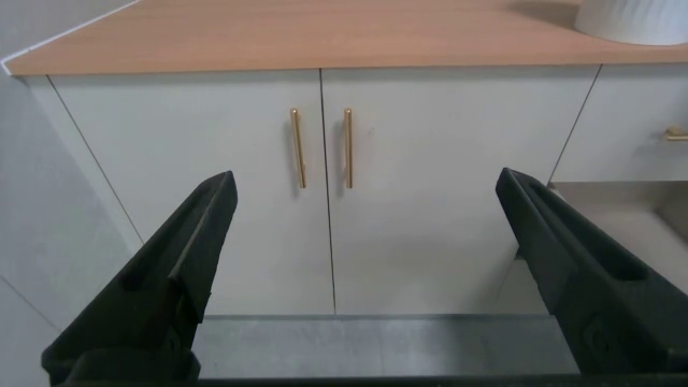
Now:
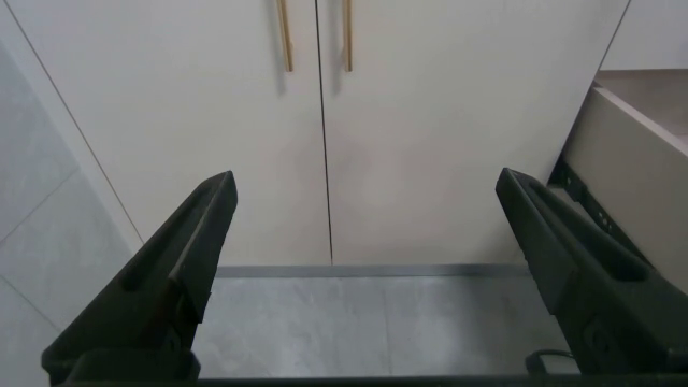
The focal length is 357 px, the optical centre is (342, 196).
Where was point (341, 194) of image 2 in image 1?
[343, 264]
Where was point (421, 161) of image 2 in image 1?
[410, 242]
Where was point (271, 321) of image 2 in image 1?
[282, 361]
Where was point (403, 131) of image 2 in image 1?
[395, 222]
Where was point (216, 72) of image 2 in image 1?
[243, 184]
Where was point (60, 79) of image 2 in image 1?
[117, 187]
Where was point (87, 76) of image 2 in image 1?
[139, 186]
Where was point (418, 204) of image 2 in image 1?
[408, 271]
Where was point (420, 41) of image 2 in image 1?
[407, 164]
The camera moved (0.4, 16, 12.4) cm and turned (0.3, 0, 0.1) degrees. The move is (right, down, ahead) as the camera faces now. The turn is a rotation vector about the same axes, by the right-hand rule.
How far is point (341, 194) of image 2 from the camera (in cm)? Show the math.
Match in image 1: (343, 264)
Lens distortion: small
Corrected for the turn = (343, 264) rotated by (-0.3, 0, -0.1) degrees = (343, 266)
Disparity in y = 266 − 194 = 72 px
Pixels from centre = 266 − 196 = 70 px
Depth = (focal length × move down − pixels from centre × move ahead) / disparity = (357 × 16 − 70 × 12.4) / 72 = (5712 − 868) / 72 = 4844 / 72 = 67.3 cm
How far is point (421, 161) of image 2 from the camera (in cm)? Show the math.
Match in image 1: (410, 242)
Lens distortion: small
Corrected for the turn = (410, 242) rotated by (-0.3, 0, -0.1) degrees = (410, 244)
Disparity in y = 244 − 161 = 83 px
Pixels from centre = 244 − 196 = 48 px
Depth = (focal length × move down − pixels from centre × move ahead) / disparity = (357 × 16 − 48 × 12.4) / 83 = (5712 − 595.2) / 83 = 5116.8 / 83 = 61.6 cm
